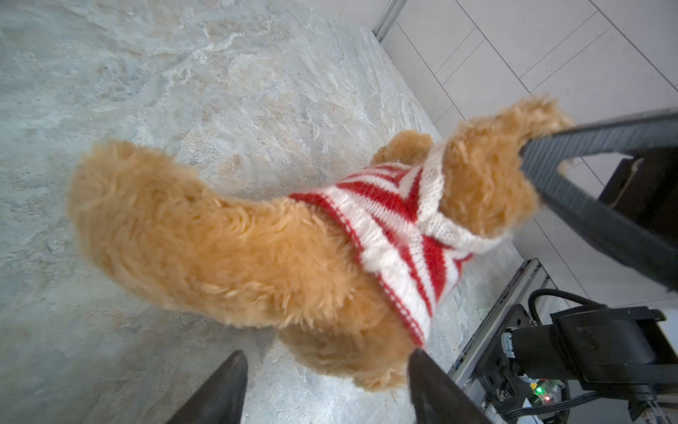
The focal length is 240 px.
- What is the separation between the fingertips and the teddy bear?
- Around 1.5 inches.
- Moving forward 0.6 inches along where it's aimed, does the hand stay short of the red-and-white striped sweater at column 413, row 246?
- Yes.
- In the wrist camera image, does the gripper need to move up or down to point straight at the red-and-white striped sweater?
- Up.
- Before grasping the red-and-white striped sweater, should you move the gripper right?
- Yes.
